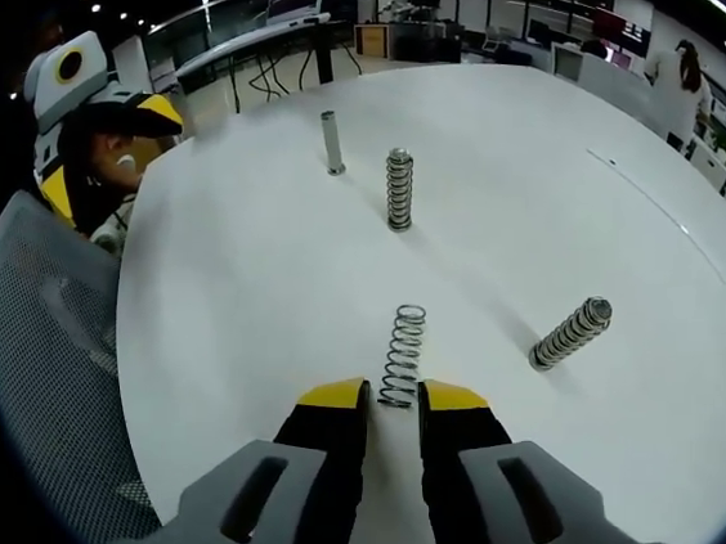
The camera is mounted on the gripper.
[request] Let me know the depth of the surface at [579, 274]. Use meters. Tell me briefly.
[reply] 0.148 m.
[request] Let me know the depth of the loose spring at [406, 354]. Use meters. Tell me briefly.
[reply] 0.134 m.
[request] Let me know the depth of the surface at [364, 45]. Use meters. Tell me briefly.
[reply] 3.776 m.
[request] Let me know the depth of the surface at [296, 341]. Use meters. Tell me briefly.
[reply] 0.145 m.
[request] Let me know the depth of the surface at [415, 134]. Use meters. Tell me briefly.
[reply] 0.274 m.
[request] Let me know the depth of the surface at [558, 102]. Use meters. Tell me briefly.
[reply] 0.383 m.
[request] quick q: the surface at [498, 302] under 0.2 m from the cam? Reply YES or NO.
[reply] YES
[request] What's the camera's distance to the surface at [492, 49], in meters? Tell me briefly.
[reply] Somewhere near 3.340 m.
